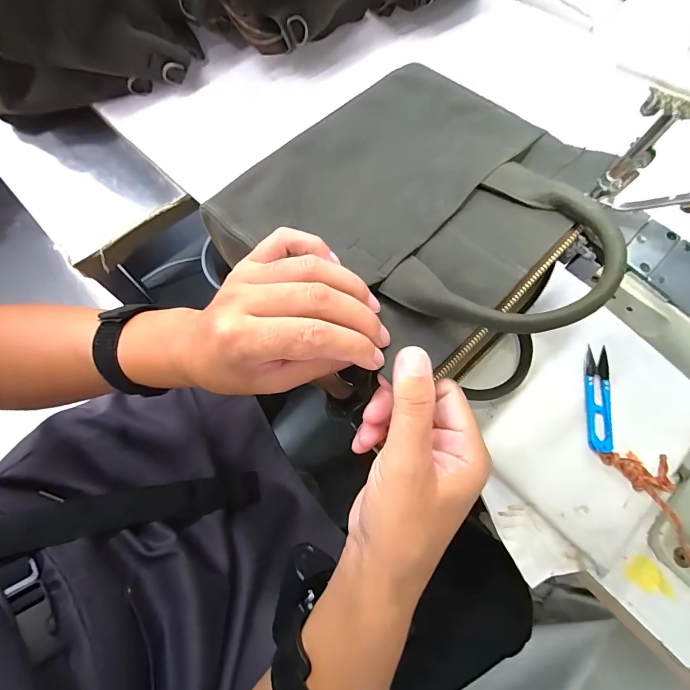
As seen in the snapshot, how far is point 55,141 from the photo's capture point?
456 mm

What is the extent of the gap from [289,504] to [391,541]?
29.9 cm

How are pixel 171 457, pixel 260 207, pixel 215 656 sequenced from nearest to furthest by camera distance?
pixel 260 207 → pixel 215 656 → pixel 171 457

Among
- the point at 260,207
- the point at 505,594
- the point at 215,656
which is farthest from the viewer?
the point at 505,594

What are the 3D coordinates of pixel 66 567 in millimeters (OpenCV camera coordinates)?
(-224, 178, 290)

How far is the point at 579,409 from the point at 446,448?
0.197 meters

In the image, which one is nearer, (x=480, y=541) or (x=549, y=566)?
(x=549, y=566)

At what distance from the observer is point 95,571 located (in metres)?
0.304

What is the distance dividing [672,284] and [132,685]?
0.506 metres

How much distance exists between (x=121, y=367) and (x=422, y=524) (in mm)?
227

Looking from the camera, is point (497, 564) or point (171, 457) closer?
point (171, 457)

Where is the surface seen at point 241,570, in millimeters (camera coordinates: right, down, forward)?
(-109, 238, 383)

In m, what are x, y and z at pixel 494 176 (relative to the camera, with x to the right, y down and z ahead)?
(0.105, -0.119, 0.255)

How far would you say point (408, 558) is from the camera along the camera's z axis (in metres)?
0.185

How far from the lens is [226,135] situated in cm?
52.6

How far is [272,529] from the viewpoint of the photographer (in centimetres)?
43.1

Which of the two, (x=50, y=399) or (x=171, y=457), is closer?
(x=50, y=399)

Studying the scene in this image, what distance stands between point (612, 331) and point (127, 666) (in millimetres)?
531

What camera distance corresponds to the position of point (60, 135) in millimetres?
463

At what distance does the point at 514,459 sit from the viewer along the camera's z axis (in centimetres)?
31.8

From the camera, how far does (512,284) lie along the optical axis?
0.766ft

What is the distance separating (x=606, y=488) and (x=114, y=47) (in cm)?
66.9

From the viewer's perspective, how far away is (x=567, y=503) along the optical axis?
0.305 metres
